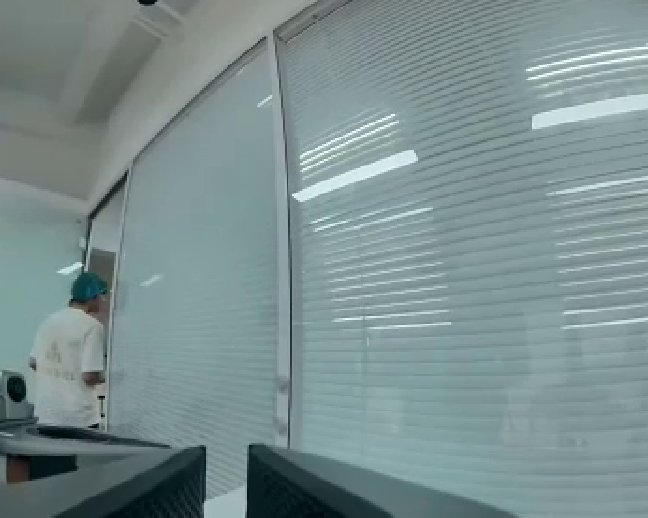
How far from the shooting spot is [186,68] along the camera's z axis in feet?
4.148

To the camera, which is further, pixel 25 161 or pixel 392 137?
pixel 25 161

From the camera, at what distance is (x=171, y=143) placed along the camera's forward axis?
1.163 metres

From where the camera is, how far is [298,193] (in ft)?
2.356

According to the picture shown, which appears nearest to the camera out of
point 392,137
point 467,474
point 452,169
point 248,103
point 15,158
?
point 467,474

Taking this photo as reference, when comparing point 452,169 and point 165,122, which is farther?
point 165,122

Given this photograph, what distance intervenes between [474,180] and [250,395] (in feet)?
2.156

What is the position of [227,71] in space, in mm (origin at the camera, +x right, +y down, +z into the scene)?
(-338, -778, 1038)

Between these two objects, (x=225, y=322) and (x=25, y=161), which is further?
(x=25, y=161)

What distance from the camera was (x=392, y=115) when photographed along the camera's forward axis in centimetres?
65.1

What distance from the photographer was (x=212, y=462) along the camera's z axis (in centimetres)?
60.0

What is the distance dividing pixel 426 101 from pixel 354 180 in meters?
0.236

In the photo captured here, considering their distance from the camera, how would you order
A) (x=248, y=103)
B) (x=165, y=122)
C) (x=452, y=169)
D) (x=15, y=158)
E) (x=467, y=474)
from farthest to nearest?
(x=15, y=158)
(x=165, y=122)
(x=248, y=103)
(x=452, y=169)
(x=467, y=474)

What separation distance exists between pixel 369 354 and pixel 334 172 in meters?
0.415

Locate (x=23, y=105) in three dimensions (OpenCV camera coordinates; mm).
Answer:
(-2481, -1593, 1528)

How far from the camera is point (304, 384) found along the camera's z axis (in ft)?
1.851

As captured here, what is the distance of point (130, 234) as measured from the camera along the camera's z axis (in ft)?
3.878

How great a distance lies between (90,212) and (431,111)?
225.9 cm

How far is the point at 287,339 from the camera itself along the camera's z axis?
0.601m

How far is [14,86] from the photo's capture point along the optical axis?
137.9cm

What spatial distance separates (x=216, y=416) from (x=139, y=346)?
53.4 cm

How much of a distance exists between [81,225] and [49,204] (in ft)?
1.054

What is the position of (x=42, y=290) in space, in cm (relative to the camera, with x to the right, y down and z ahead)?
(-204.6, 14.5, 141.2)
